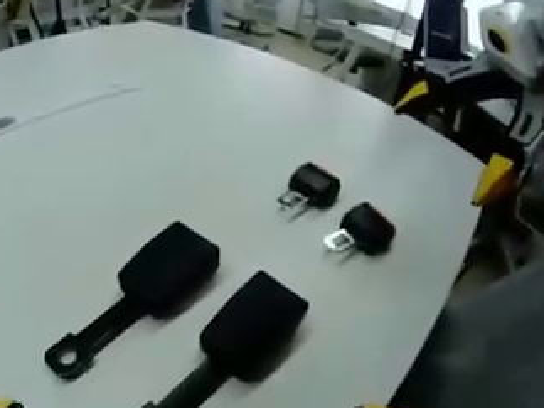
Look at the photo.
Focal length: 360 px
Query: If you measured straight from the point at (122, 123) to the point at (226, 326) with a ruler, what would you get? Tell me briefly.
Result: Looks like 35.3 cm.
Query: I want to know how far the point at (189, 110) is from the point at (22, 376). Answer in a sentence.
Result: I get 44.2 cm.
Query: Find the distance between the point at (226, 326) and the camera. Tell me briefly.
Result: Around 23.6 cm.
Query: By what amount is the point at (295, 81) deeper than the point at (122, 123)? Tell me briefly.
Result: Roughly 27.7 cm.
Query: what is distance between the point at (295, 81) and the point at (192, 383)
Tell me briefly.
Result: About 65.9 cm, straight-line.
